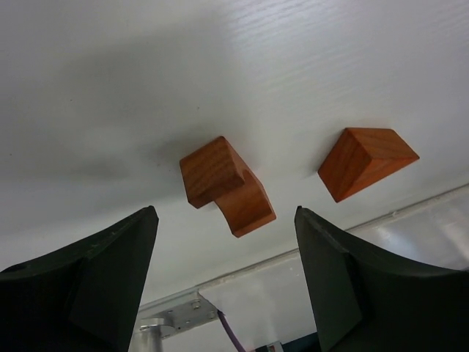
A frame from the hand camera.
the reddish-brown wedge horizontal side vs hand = Right
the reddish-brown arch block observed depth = 143 mm
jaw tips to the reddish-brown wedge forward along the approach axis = 32 mm
